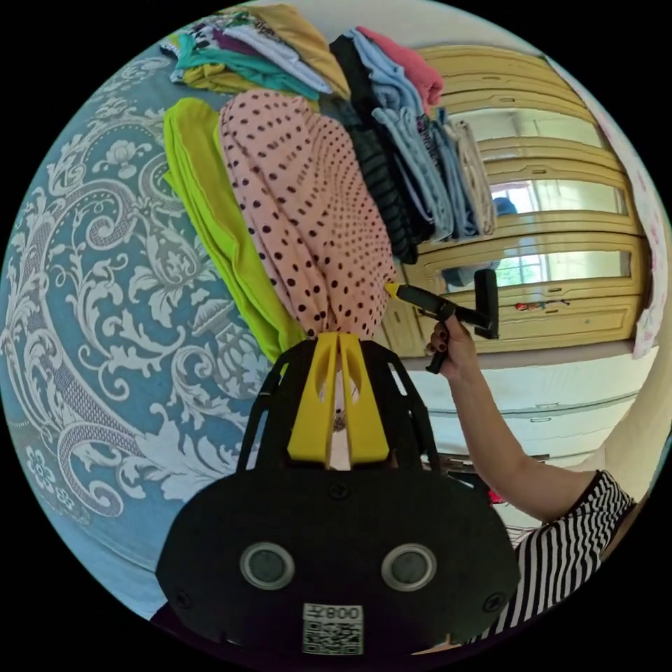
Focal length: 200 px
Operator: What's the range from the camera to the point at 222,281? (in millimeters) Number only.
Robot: 147
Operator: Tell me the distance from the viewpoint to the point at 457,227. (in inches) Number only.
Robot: 14.9
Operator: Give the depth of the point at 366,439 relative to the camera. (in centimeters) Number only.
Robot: 6.6
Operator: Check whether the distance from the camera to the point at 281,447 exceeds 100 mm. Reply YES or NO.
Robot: NO
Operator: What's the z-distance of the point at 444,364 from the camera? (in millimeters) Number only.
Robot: 281
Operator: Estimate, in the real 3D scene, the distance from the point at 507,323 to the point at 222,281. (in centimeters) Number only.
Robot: 137.4
